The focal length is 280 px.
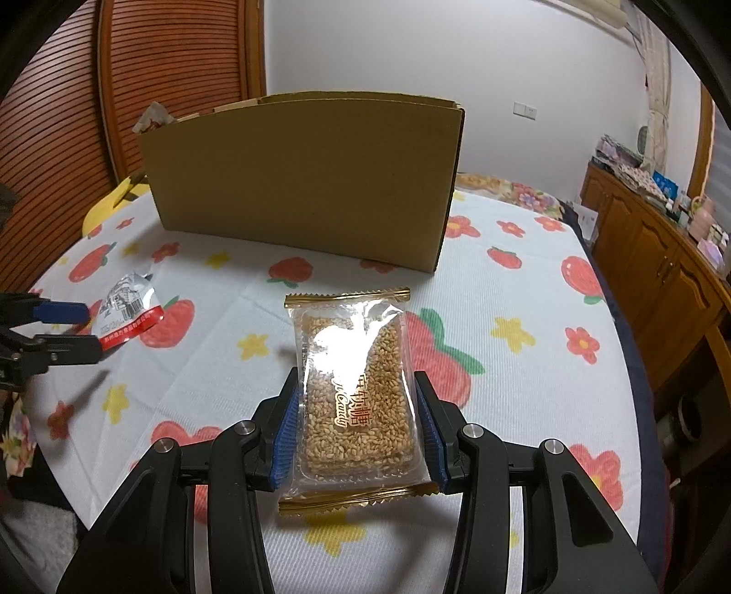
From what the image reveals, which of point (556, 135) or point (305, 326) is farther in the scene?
point (556, 135)

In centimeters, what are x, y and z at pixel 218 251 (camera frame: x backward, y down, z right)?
(-23.1, -4.6, -12.8)

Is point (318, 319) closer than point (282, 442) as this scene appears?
No

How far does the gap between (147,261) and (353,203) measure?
21.3 cm

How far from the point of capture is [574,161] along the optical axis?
1.400 m

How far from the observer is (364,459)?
0.280ft

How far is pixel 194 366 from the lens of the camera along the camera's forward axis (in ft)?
0.471

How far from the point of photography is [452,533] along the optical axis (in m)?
0.084

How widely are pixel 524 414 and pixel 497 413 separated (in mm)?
17

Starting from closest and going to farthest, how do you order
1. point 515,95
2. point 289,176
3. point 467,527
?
point 467,527
point 289,176
point 515,95

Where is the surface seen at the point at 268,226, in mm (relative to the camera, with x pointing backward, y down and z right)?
(-223, -64, -76)

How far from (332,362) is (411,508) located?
0.241ft

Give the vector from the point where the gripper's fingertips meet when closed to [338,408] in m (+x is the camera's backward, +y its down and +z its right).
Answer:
(0.031, 0.003, -0.008)

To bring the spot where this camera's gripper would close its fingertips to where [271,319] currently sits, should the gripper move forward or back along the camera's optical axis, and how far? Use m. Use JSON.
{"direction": "forward", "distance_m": 0.044}

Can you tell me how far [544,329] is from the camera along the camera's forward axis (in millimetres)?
168

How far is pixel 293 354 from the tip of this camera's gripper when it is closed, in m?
0.046

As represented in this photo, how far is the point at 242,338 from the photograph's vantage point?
0.161 m

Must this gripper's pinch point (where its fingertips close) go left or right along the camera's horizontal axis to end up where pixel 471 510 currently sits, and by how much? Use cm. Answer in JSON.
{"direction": "right", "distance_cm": 2.4}

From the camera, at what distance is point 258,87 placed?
1527 mm

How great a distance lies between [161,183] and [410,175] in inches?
9.66

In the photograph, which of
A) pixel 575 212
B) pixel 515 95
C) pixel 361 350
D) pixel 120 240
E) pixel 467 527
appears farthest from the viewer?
pixel 515 95

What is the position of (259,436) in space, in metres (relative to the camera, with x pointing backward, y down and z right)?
(-0.072, 0.039, -0.029)

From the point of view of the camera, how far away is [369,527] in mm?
88

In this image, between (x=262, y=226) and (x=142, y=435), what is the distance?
185 millimetres

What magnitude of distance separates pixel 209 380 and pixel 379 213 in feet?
0.497

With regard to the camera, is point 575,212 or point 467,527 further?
point 575,212

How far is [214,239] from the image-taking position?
0.245 metres
